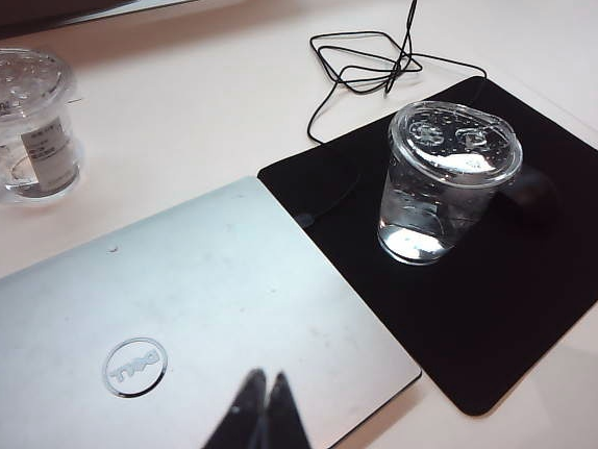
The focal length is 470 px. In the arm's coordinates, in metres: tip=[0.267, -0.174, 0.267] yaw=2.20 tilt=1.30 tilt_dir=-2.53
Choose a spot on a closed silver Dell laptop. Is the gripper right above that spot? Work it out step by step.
Closed silver Dell laptop: pixel (181, 325)
Where the gripper would land: below the picture
Gap right in the picture ≈ -0.073 m
Gap up in the picture ≈ 0.137 m
Picture right, in the arm's axes = (cos(yaw), sin(yaw)) = (cos(2.20), sin(2.20)) = (-0.589, 0.808)
Picture up, in the arm's axes = (-sin(yaw), cos(yaw)) = (-0.808, -0.589)
Move = gap right × picture right + gap up × picture up = -0.073 × (-0.589, 0.808) + 0.137 × (-0.808, -0.589) = (-0.068, -0.140) m
New position = tip + move = (0.267, -0.174) + (-0.068, -0.140) = (0.199, -0.314) m
Length of the move = √((-0.068)² + (-0.140)²) = 0.156 m
Lined up (within 0.02 m)? 0.156 ≥ 0.02, so no
